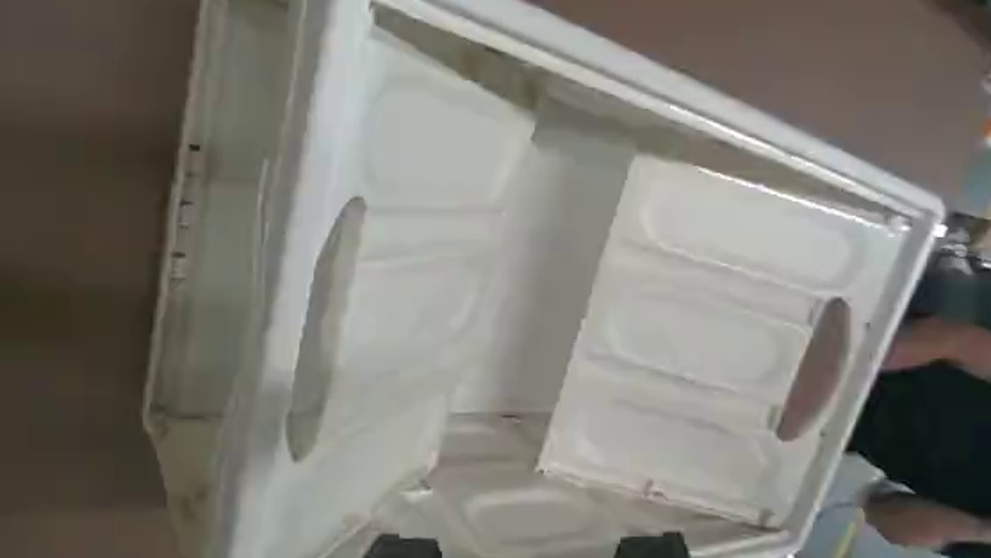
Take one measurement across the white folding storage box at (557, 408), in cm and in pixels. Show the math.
Actual size ≈ 47.1 cm
Edges: (169, 242), (811, 518)
Size in pixels = √((811 - 169)² + (518 - 242)²) = 699 px
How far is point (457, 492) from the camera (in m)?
0.45
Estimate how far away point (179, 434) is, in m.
0.41
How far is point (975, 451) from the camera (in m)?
1.27
